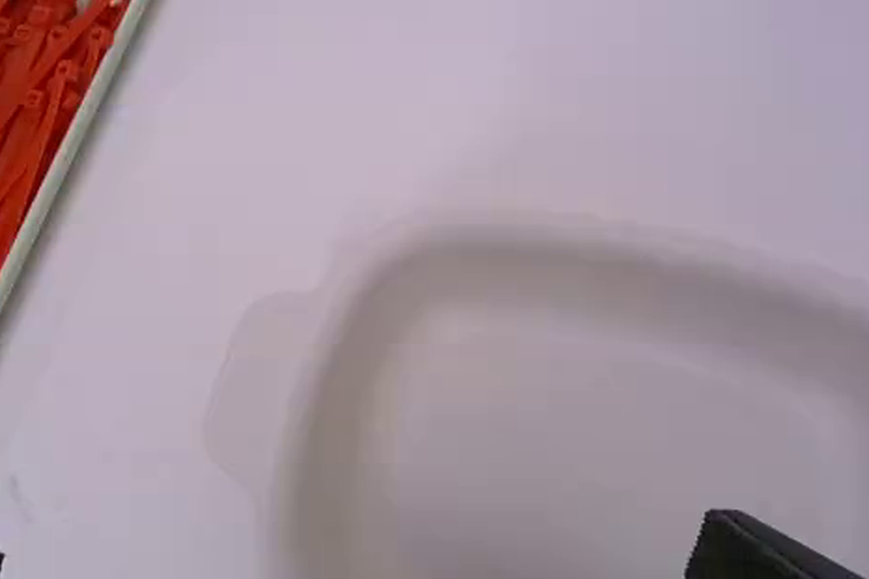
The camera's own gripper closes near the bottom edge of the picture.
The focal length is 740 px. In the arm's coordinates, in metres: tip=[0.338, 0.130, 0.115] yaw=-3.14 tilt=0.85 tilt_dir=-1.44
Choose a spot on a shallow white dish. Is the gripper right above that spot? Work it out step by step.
Shallow white dish: pixel (584, 436)
Spot straight below the gripper: (418, 577)
Gap right in the image ≈ 0.056 m
Gap up in the image ≈ 0.042 m
Image right, in the arm's axes = (cos(yaw), sin(yaw)) = (cos(-3.14), sin(-3.14)) = (-1.000, -0.002)
Image up, in the arm's axes = (-sin(yaw), cos(yaw)) = (0.002, -1.000)
Move = gap right × image right + gap up × image up = 0.056 × (-1.000, -0.002) + 0.042 × (0.002, -1.000) = (-0.056, -0.042) m
New position = tip + move = (0.338, 0.130) + (-0.056, -0.042) = (0.282, 0.088) m
Length of the move = √((-0.056)² + (-0.042)²) = 0.070 m
Lined up (within 0.02 m)? 0.070 ≥ 0.02, so no
